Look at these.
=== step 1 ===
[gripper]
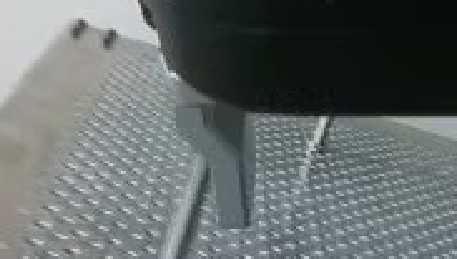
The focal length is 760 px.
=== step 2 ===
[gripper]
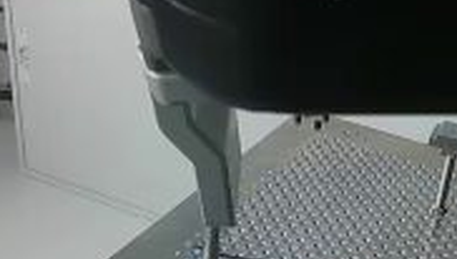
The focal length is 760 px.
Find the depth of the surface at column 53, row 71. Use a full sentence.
The camera sees the surface at column 53, row 71 at a depth of 196.5 cm.
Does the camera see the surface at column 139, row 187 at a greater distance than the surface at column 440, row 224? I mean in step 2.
Yes
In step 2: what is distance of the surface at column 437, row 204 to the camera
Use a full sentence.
Looking through the camera, the surface at column 437, row 204 is about 85.4 cm away.
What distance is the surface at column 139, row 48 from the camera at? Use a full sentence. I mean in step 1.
The distance between the lens and the surface at column 139, row 48 is 79.7 cm.
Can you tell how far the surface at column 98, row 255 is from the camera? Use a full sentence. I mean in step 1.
The image puts the surface at column 98, row 255 at a depth of 43.5 cm.
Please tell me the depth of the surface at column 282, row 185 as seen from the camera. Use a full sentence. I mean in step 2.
Relative to the camera, the surface at column 282, row 185 sits at a depth of 89.4 cm.
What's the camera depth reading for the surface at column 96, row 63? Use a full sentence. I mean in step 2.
The estimated depth of the surface at column 96, row 63 from the camera is 188.0 cm.
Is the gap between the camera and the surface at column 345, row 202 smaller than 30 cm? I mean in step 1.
No
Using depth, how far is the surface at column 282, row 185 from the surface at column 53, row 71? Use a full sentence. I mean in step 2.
As the crow flies, the surface at column 282, row 185 to the surface at column 53, row 71 is 119.6 cm.
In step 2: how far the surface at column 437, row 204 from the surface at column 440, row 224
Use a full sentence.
The distance of the surface at column 437, row 204 from the surface at column 440, row 224 is about 2.9 cm.
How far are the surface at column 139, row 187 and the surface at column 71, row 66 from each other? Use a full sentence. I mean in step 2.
The vector from the surface at column 139, row 187 to the surface at column 71, row 66 has a length of 33.9 cm.
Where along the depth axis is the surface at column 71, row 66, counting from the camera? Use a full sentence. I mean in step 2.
The surface at column 71, row 66 lies at roughly 192.9 cm from the camera.
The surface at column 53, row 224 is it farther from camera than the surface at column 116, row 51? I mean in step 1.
No
